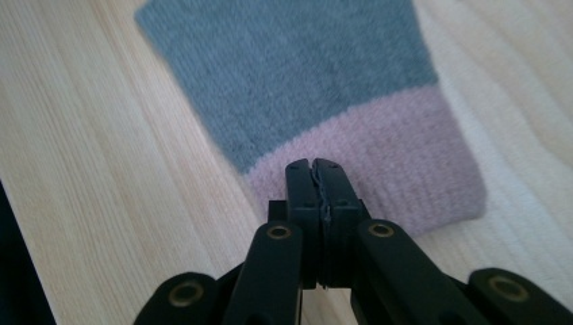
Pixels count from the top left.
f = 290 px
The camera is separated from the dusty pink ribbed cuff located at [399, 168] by 3.9 inches.
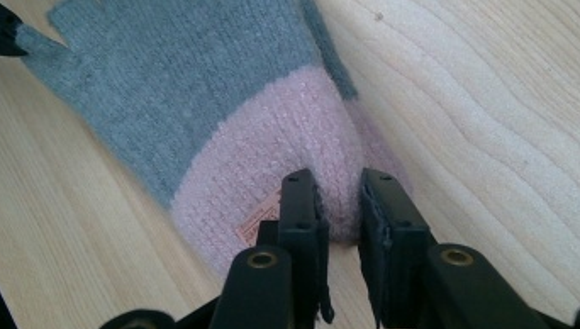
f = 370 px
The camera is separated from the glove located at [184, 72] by 6.5 inches.
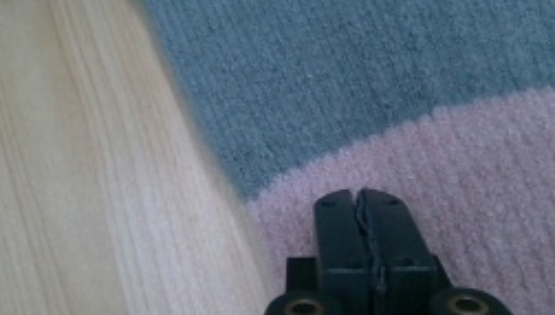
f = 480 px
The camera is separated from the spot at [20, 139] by 5.7 inches.
